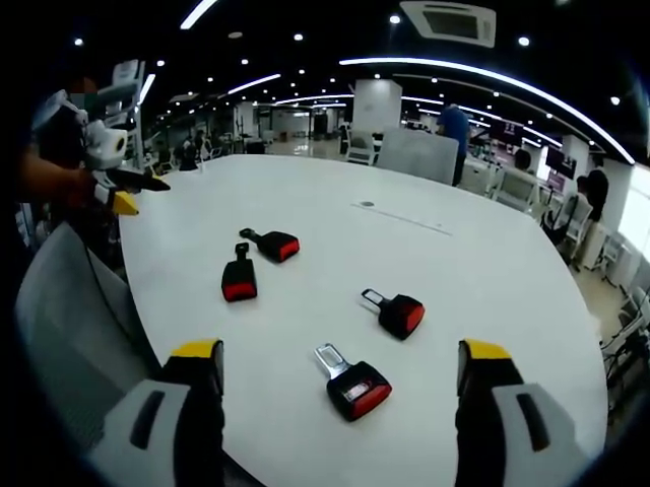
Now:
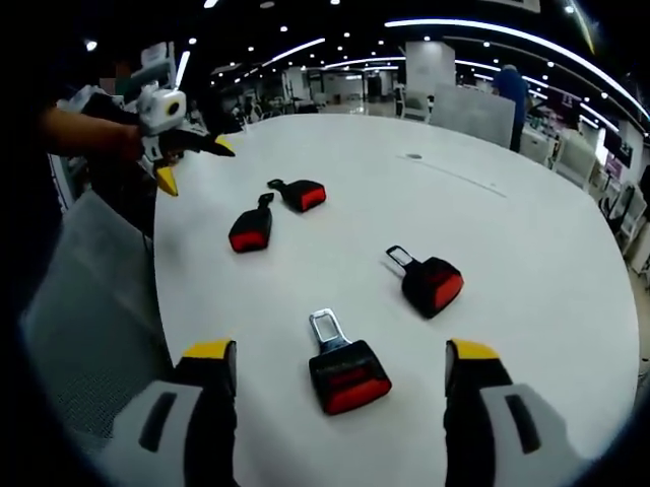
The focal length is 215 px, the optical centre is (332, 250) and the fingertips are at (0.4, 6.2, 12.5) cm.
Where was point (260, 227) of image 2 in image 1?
[249, 278]
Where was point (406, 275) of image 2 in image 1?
[381, 311]
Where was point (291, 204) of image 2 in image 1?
[269, 255]
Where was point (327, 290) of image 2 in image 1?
[319, 328]
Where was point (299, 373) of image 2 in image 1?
[316, 394]
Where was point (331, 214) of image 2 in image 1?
[305, 263]
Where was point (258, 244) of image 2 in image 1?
[249, 293]
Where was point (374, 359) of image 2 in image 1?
[376, 373]
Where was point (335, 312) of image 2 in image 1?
[334, 345]
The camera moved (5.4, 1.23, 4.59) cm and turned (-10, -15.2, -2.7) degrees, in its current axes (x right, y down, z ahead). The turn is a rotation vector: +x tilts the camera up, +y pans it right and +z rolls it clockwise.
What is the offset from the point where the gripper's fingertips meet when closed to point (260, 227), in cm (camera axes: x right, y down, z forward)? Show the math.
Match in image 1: (249, 278)
Lens distortion: small
With the camera's turn undone = (249, 278) rotated by (10, 15.2, 2.7) degrees = (310, 237)
Shift in x = 310 - 260 = 50 px
Pixels from centre = 310 - 332 = -22 px
Depth = (focal length · move right - pixels from centre · move ahead) / shift = (215 · 5.4 - (-22) · 4.59) / 50 = (1161 - (-100.98)) / 50 = 1261.98 / 50 = 25.2 cm
Right of the camera ≈ -8.8 cm
Down from the camera ≈ -2.8 cm
Offset = (right, down, depth) - fingertips = (-8.8, -2.8, 25.2) - (0.4, 6.2, 12.5) = (-9.2, -9.0, 12.7) cm
Would closing now pinch that exact spot? no
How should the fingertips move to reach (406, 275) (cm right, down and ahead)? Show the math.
Match in image 1: (381, 311)
Lens distortion: small
With the camera's turn undone = (381, 311) rotated by (10, 15.2, 2.7) degrees = (441, 280)
Shift in x = 441 - 406 = 35 px
Pixels from centre = 441 - 332 = 109 px
Depth = (focal length · move right - pixels from centre · move ahead) / shift = (215 · 5.4 - 109 · 4.59) / 35 = (1161 - 500.31) / 35 = 660.69 / 35 = 18.9 cm
Right of the camera ≈ 6.8 cm
Down from the camera ≈ 2.3 cm
Offset = (right, down, depth) - fingertips = (6.8, 2.3, 18.9) - (0.4, 6.2, 12.5) = (6.4, -3.9, 6.4) cm
Would closing now pinch that exact spot? no
